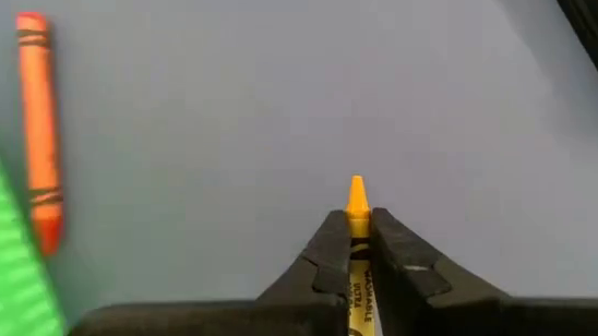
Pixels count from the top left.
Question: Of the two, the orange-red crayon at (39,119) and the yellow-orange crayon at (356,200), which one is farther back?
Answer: orange-red crayon

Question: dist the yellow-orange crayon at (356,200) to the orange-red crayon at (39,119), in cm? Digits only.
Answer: 12.7

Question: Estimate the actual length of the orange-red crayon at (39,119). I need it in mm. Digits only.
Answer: 94

